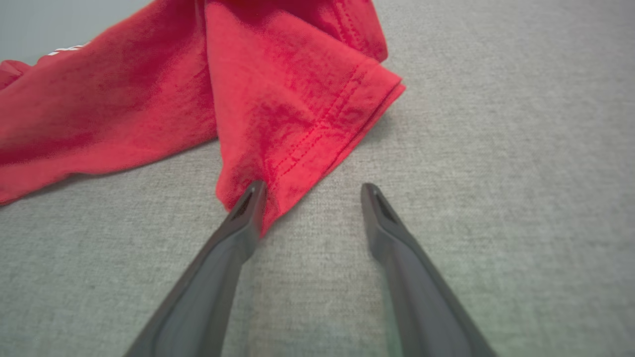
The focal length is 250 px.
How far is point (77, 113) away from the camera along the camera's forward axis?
12.1 centimetres

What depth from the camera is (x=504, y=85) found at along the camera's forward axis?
12.8 centimetres

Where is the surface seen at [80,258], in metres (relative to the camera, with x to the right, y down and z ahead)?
(-0.105, 0.036, 0.102)

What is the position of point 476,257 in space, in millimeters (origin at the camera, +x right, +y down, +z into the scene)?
(55, 28, 82)

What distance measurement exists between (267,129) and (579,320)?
129mm

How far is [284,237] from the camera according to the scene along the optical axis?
9.5 cm

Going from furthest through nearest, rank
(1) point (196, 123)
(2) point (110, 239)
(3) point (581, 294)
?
1. (1) point (196, 123)
2. (2) point (110, 239)
3. (3) point (581, 294)

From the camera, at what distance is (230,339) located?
79mm

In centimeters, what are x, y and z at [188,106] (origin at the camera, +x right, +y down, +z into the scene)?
(-6.7, -3.7, 12.5)

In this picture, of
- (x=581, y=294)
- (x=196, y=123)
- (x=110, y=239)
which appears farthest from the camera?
(x=196, y=123)

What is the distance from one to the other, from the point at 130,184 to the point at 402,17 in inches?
8.76

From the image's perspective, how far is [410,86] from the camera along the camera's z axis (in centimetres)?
13.6

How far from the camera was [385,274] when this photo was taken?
3.27 inches

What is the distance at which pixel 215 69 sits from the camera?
0.348 feet

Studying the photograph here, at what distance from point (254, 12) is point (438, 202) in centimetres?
11.7

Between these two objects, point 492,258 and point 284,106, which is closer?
point 492,258

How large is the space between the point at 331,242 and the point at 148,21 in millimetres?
128

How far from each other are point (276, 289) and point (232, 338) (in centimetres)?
2.1

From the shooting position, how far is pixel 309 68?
0.367ft

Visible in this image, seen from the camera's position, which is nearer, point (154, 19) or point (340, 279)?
point (340, 279)

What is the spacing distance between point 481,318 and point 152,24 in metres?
0.175

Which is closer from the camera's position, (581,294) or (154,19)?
(581,294)

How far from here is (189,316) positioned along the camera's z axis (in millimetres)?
54
